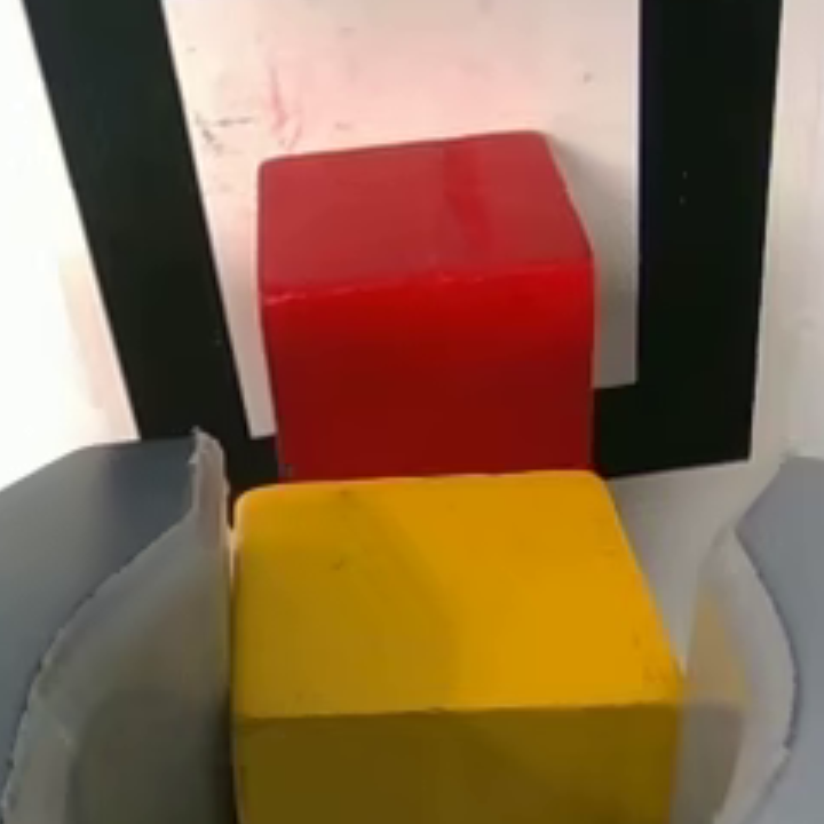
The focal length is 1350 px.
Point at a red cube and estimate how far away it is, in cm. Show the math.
Pixel: (430, 300)
Opposite edges: (259, 312), (595, 298)
Size in the image = √((595 − 259)² + (312 − 298)²) = 336 px
Real size ≈ 3.9 cm
Depth = focal length × real size / size in the image = 1350 × 3.9 / 336 = 15.7 cm
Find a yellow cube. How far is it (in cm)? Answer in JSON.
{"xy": [448, 719], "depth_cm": 11.1}
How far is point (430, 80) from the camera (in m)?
0.18
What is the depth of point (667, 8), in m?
0.17
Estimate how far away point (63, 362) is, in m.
0.21
